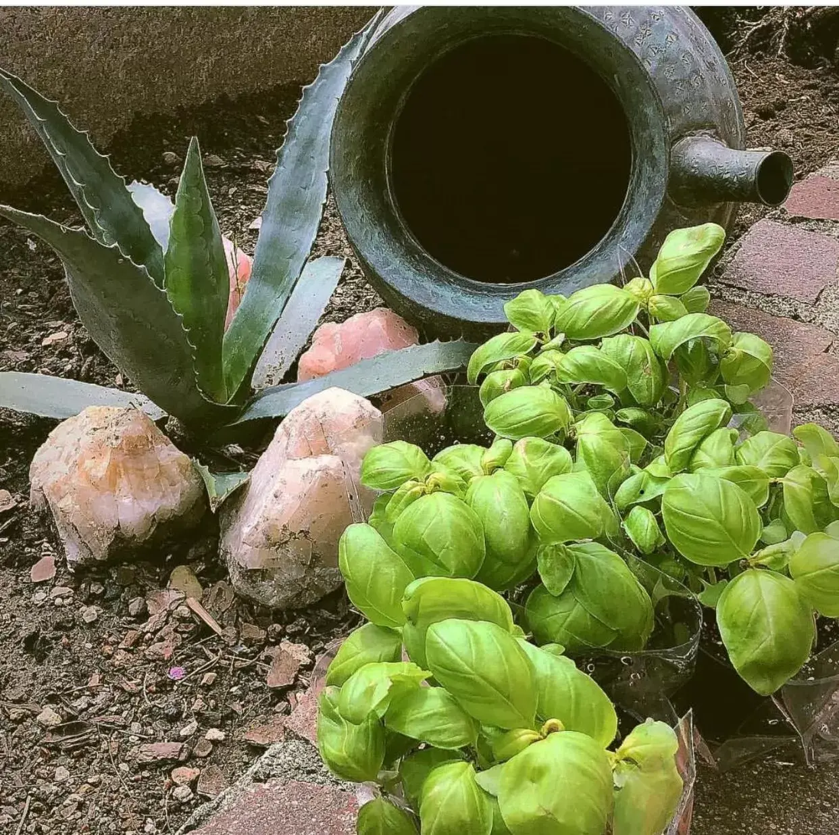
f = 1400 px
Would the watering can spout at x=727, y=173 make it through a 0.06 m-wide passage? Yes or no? yes
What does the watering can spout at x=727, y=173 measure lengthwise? About 7.2 cm, I think.
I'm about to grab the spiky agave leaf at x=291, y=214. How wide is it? I'd estimate 3.8 cm.
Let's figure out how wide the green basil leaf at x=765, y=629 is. Around 5.0 cm, I'd say.
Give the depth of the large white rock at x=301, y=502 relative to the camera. Its depth is about 86.6 cm.
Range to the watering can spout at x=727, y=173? Roughly 83.1 cm from the viewpoint.
